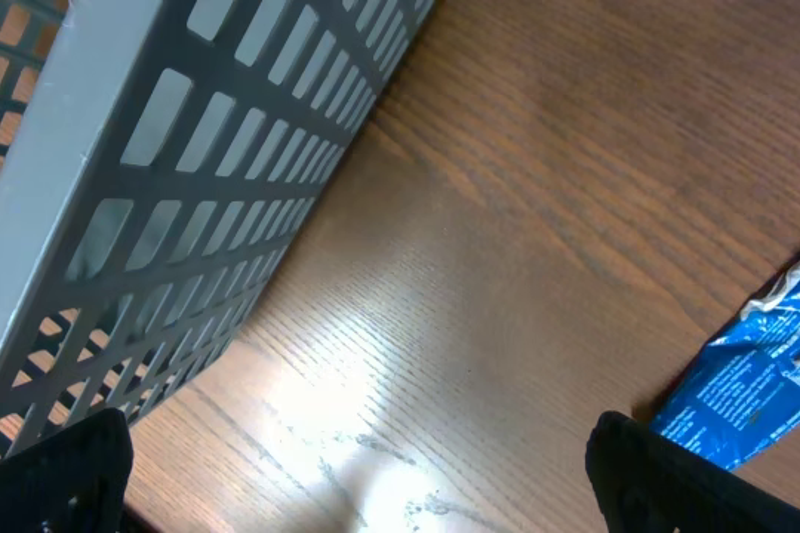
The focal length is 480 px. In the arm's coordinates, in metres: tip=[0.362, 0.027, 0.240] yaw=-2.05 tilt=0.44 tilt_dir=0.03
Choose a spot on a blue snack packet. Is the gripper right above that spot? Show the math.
Blue snack packet: at (753, 390)
Going straight down, the gripper lands at: (436, 290)
Gap right in the image ≈ 0.184 m
Gap up in the image ≈ -0.049 m
Image right, in the arm's axes = (cos(yaw), sin(yaw)) = (cos(-2.05), sin(-2.05)) = (-0.461, -0.887)
Image up, in the arm's axes = (-sin(yaw), cos(yaw)) = (0.887, -0.461)
Move = gap right * image right + gap up * image up = 0.184 * (-0.461, -0.887) + (-0.049) * (0.887, -0.461) = (-0.128, -0.141) m
Target = tip + move = (0.362, 0.027) + (-0.128, -0.141) = (0.234, -0.114) m
Length of the move = sqrt((-0.128)^2 + (-0.141)^2) = 0.190 m
Lined up (within 0.02 m)? 0.190 >= 0.02, so no
